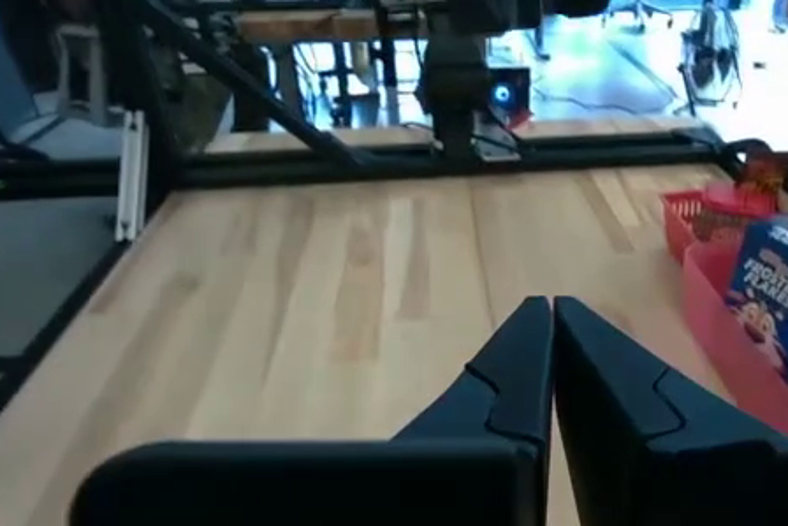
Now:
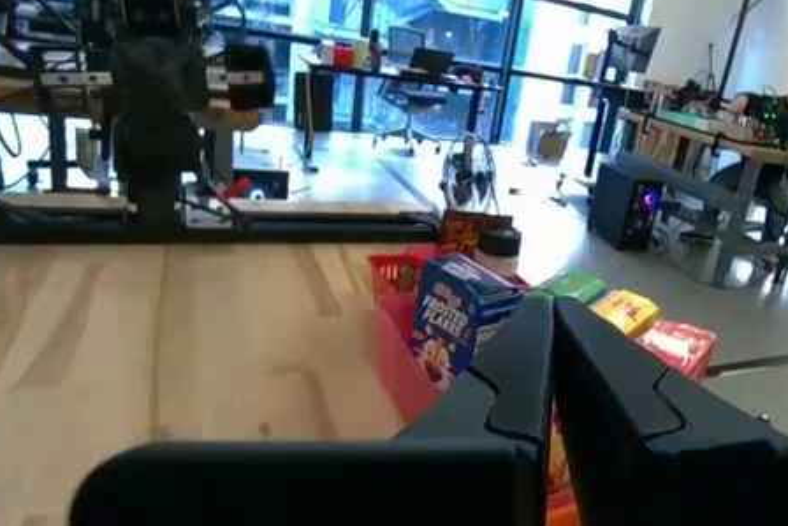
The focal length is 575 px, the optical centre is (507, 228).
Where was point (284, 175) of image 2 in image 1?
[525, 71]
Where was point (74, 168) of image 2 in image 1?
[351, 74]
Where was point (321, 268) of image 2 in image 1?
[604, 198]
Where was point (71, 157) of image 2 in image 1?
[349, 65]
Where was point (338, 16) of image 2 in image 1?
out of view
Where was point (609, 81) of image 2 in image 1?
out of view
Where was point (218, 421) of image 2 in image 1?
hidden
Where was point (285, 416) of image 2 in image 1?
hidden
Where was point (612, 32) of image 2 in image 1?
out of view
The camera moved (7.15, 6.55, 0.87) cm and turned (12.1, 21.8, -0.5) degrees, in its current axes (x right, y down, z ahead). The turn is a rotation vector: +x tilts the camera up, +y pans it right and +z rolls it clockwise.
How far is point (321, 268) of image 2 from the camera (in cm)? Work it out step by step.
Same point in image 1: (604, 198)
Lens distortion: small
Corrected for the turn = (604, 198) rotated by (-12.1, -21.8, 0.5) degrees = (381, 322)
Shift in x = 381 - 321 = 60 px
Pixels from centre = 381 - 507 = -126 px
Depth = (focal length * move right - pixels from centre * move ahead) / shift = (575 * 7.15 - (-126) * 0.87) / 60 = (4111.25 - (-109.62)) / 60 = 4220.87 / 60 = 70.3 cm
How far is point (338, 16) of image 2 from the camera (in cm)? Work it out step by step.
Same point in image 1: out of view, so can't triangulate
Depth by eye: about 450.5 cm
